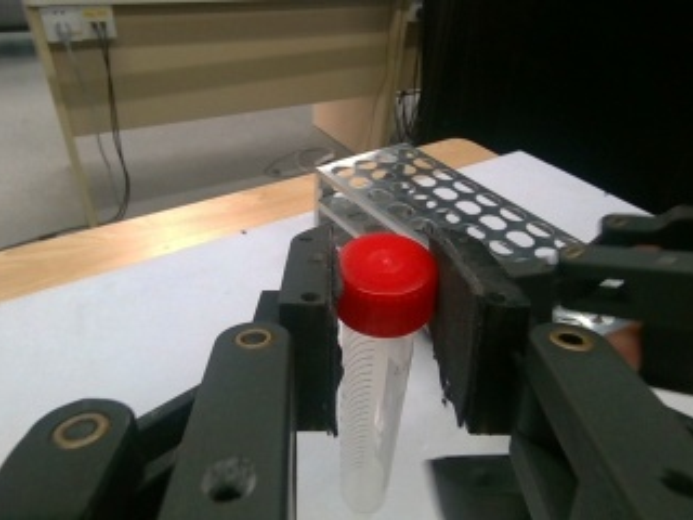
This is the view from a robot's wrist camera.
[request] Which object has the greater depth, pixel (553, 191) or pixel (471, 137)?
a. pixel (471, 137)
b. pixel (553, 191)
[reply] a. pixel (471, 137)
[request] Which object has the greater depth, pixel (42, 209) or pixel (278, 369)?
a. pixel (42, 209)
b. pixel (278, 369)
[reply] a. pixel (42, 209)
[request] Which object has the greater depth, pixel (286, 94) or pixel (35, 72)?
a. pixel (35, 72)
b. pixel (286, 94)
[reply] a. pixel (35, 72)
